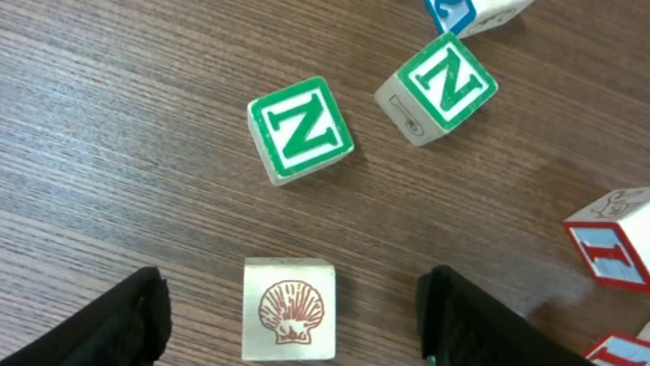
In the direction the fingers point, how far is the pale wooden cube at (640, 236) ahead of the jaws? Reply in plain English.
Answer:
5.1 cm or so.
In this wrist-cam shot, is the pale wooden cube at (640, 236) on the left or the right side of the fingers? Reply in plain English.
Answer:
That's right.
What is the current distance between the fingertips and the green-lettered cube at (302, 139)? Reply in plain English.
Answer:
6.1 cm, roughly.
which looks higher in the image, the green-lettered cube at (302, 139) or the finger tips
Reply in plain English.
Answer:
In the image, the green-lettered cube at (302, 139) appears higher than the finger tips.
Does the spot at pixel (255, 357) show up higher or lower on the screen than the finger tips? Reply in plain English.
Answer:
In the photo, the spot at pixel (255, 357) appears lower than the finger tips.
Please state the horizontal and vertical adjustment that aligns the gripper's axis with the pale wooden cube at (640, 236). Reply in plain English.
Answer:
Go 12.6 cm right and 2.6 cm down.
